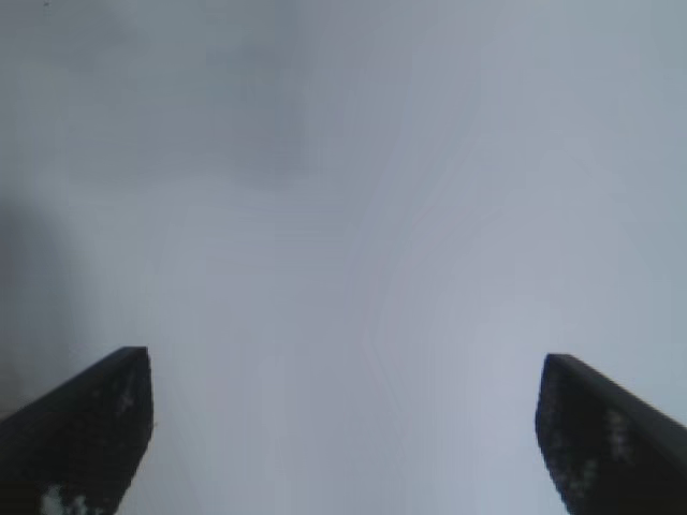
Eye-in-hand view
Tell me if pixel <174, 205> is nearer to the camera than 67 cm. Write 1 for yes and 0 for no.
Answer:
1
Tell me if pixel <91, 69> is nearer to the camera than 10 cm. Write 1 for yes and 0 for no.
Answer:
0
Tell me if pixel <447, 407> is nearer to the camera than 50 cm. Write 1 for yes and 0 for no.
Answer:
1
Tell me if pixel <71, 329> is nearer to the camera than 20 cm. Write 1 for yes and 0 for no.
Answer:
0
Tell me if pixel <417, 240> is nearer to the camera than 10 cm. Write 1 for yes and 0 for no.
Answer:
0
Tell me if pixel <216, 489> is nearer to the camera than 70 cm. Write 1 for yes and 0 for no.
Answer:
1
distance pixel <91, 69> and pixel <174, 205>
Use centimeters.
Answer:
7
